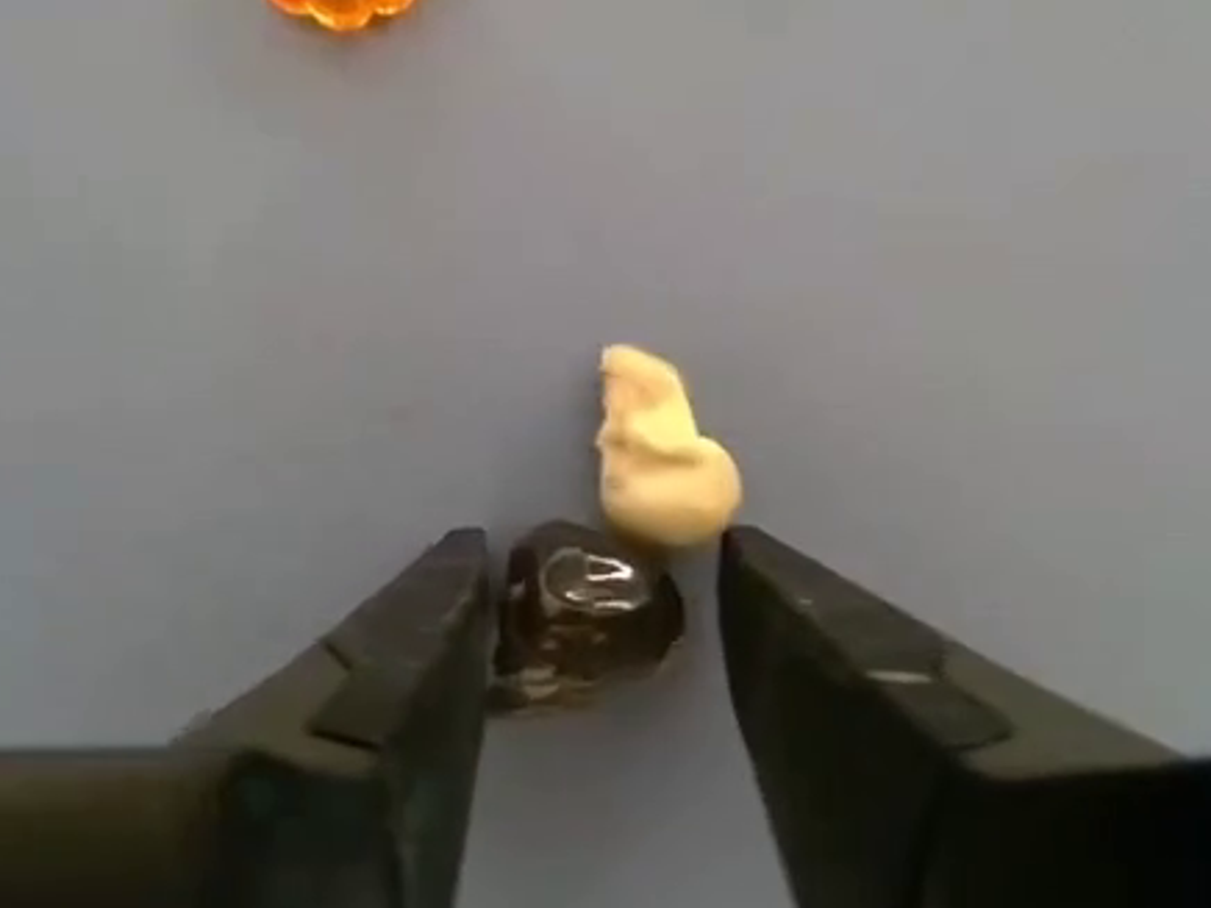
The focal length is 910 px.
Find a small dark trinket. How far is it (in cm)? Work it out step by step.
Location: (593, 601)
Edges: (501, 615), (681, 629)
Size in the image = sqrt((681 - 501)^2 + (629 - 615)^2) = 181 px
Actual size ≈ 2.0 cm
Depth = focal length * actual size / size in the image = 910 * 2.0 / 181 = 10.1 cm
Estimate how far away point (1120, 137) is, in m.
0.123
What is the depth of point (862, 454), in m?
0.116
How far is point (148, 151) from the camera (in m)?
0.112
